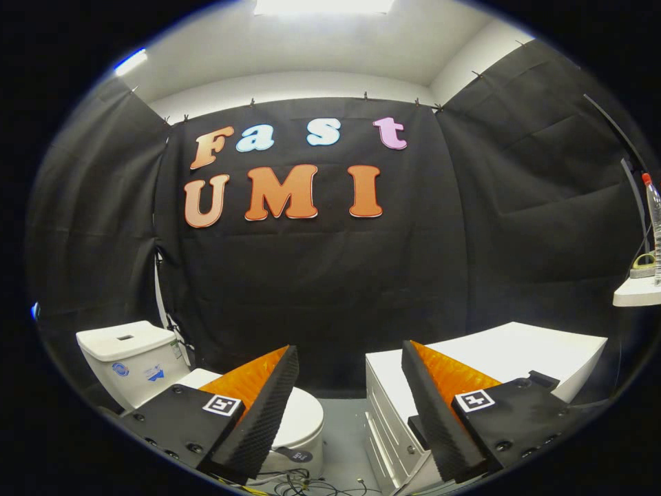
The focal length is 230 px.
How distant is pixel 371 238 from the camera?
1058 millimetres

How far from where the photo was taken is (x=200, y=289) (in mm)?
1132

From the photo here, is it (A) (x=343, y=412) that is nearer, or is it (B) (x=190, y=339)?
(A) (x=343, y=412)

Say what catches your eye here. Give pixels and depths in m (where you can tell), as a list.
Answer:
- white drawer cabinet [502,358]: 0.325 m
- small white shelf [644,292]

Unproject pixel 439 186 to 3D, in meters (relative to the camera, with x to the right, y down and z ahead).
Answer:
(0.576, -0.388, 1.070)

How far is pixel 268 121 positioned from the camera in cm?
117.6

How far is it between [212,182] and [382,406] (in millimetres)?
1378

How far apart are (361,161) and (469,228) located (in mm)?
695

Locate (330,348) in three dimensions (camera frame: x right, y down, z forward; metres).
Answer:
(-0.008, 0.572, 1.018)

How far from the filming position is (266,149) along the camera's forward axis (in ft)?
3.76

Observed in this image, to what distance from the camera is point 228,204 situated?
1118mm

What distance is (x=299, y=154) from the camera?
3.688 ft

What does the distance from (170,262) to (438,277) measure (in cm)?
157.8

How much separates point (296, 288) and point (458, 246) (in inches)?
33.68

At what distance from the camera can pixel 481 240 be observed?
0.94 metres

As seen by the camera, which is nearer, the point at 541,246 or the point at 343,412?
the point at 541,246

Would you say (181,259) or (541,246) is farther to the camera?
(181,259)

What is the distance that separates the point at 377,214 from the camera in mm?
1066
